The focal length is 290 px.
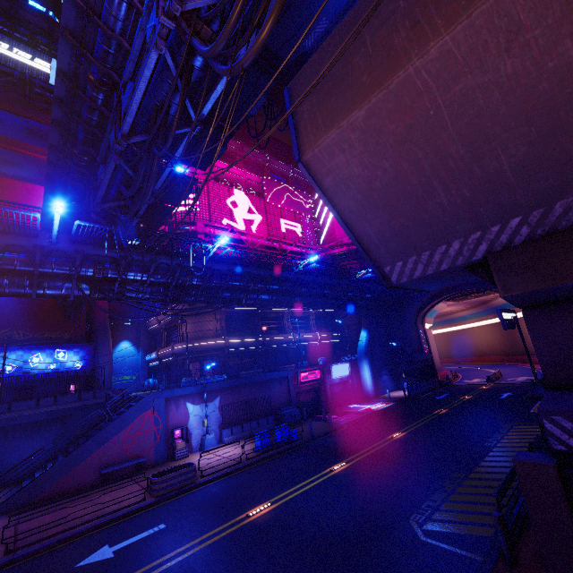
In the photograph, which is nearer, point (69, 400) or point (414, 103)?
point (414, 103)

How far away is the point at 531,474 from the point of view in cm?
612

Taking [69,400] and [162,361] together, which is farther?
[162,361]

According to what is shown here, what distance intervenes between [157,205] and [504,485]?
25554 millimetres

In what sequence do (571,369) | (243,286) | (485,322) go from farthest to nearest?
1. (485,322)
2. (243,286)
3. (571,369)

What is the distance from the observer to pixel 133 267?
1658 centimetres

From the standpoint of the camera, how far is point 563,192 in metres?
6.00

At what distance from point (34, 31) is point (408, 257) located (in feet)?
166

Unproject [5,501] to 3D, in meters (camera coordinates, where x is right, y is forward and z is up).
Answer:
(-14.44, 14.73, -11.07)

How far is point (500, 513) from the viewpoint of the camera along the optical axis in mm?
7219

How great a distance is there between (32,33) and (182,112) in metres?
42.7

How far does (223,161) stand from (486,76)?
122 feet

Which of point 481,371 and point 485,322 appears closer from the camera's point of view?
point 481,371

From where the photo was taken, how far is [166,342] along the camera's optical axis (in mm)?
35375

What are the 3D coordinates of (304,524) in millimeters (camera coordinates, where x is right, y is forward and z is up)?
(657, 10258, -8511)

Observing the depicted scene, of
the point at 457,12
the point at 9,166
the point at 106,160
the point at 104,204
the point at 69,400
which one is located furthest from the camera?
the point at 9,166

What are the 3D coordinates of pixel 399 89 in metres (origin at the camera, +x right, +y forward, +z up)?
(2.41, 6.10, 4.20)

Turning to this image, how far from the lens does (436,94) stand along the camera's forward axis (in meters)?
5.89

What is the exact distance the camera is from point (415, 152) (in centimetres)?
672

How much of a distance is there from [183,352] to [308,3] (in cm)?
2872

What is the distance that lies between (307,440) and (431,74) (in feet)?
69.1

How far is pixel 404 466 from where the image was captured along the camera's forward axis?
1396 centimetres

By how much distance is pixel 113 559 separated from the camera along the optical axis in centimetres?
976
